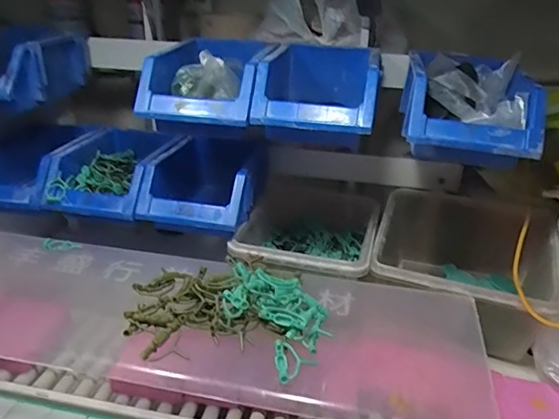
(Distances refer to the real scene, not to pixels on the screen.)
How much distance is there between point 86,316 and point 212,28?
1.534ft

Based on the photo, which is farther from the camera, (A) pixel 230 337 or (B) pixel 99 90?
(B) pixel 99 90

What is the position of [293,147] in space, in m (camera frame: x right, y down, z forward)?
(0.019, -0.086, 0.648)

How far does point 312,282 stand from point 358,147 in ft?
0.785

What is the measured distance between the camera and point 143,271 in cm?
51.8

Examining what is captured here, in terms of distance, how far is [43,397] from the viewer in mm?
486

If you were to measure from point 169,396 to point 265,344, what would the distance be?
5.42 inches

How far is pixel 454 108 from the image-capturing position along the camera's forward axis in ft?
1.528

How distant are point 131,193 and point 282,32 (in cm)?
29.5

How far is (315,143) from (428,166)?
0.506ft

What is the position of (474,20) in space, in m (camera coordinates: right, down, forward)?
(0.345, -0.334, 0.833)

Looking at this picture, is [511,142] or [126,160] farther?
[126,160]

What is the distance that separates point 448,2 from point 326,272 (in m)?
0.580

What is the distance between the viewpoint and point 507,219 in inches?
24.95

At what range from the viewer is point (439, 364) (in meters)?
0.503

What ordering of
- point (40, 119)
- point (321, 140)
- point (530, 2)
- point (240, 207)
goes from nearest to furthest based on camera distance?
point (240, 207)
point (321, 140)
point (40, 119)
point (530, 2)

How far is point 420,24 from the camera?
813 millimetres

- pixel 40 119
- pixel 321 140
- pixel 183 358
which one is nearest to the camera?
pixel 183 358

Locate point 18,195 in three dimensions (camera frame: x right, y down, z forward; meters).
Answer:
(-0.327, -0.017, 0.591)

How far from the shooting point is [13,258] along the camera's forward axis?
0.526m

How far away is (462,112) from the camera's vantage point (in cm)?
46.3

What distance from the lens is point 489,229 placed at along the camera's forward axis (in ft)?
2.124
